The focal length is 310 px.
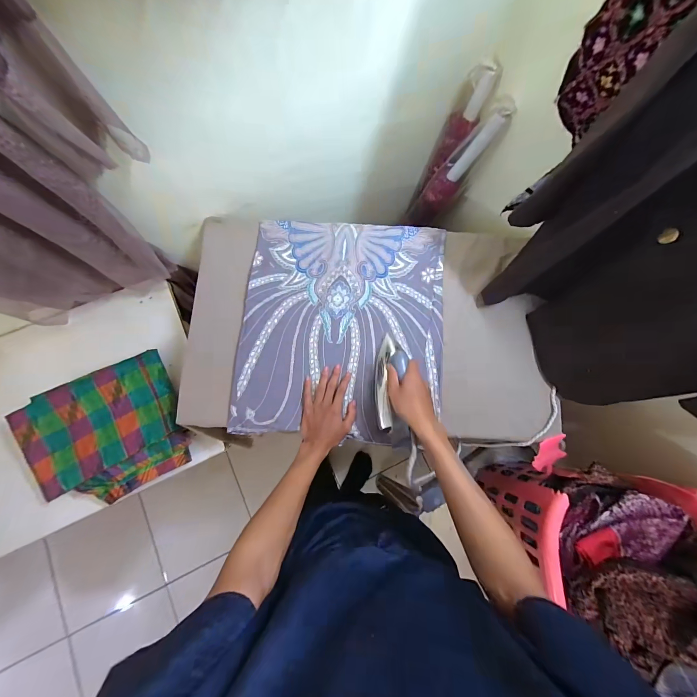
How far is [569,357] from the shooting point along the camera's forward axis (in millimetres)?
632

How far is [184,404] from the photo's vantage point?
0.62 meters

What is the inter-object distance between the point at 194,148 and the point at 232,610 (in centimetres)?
69.6

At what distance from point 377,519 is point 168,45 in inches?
32.87

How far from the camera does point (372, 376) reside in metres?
0.64

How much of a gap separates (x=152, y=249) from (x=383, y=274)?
519 millimetres

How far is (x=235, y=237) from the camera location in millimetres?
711

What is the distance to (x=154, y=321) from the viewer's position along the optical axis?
813 millimetres

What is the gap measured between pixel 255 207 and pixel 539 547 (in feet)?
3.03

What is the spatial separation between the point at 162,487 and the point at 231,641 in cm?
128.3

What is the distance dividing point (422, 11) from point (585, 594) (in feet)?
3.63

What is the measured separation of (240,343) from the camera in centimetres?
63.8

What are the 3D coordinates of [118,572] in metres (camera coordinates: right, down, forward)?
(-1.131, 1.099, 1.506)

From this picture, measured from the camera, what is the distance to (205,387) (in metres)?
0.63

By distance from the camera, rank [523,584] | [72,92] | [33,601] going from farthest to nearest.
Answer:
1. [33,601]
2. [72,92]
3. [523,584]

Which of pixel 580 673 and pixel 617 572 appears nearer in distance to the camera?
pixel 580 673

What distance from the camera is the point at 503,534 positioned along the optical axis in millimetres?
389

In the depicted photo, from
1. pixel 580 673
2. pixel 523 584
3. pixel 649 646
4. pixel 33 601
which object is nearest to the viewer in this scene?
pixel 580 673

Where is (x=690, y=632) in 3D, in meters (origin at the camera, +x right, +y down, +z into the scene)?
(0.537, 0.446, 0.481)

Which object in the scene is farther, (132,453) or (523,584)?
(132,453)

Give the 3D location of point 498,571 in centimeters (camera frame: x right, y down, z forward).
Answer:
(18.4, 27.3, 37.6)

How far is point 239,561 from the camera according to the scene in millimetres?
346

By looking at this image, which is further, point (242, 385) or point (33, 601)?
point (33, 601)
